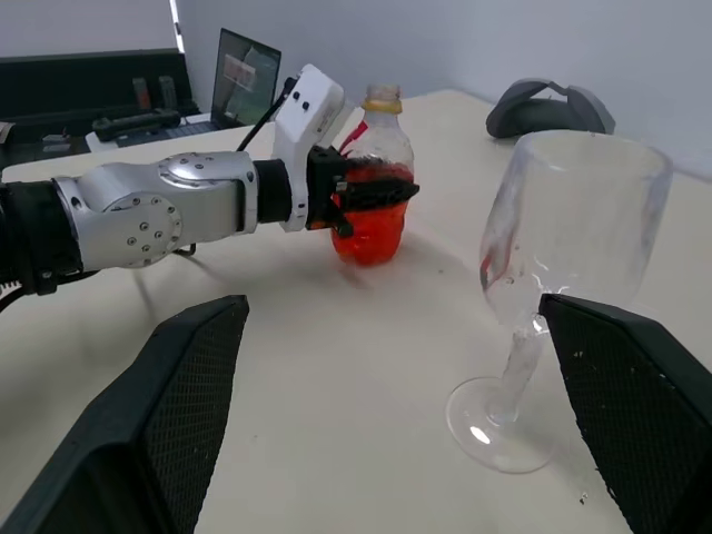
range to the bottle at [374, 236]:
38 centimeters
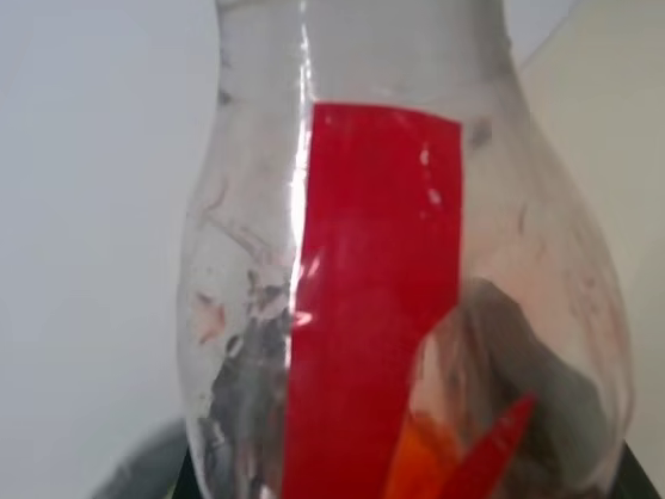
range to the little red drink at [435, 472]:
5 centimeters
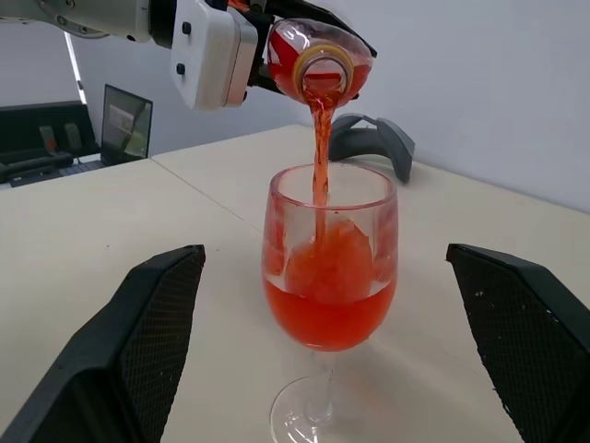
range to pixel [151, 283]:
7 centimeters
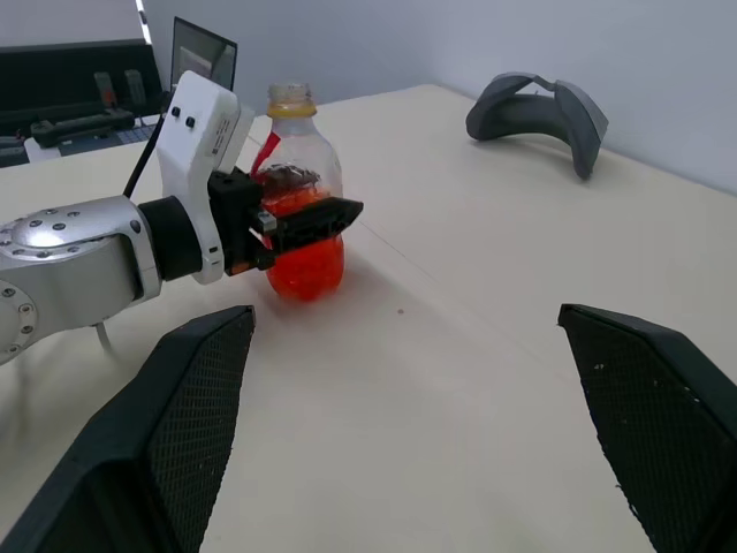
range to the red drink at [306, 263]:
33 centimeters
